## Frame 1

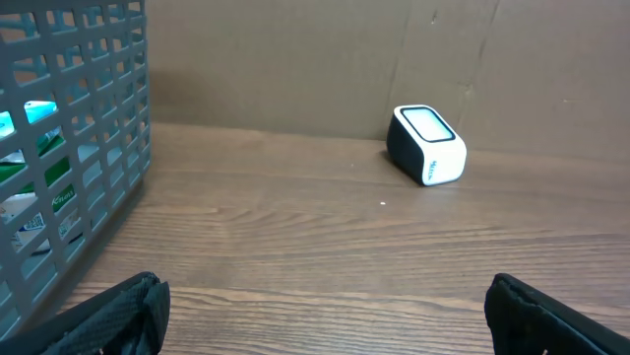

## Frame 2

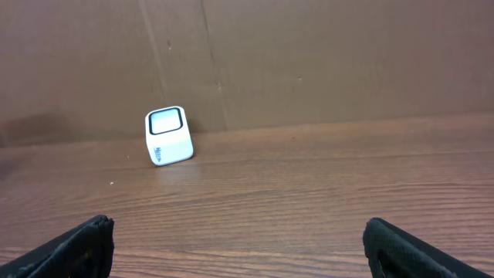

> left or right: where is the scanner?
left
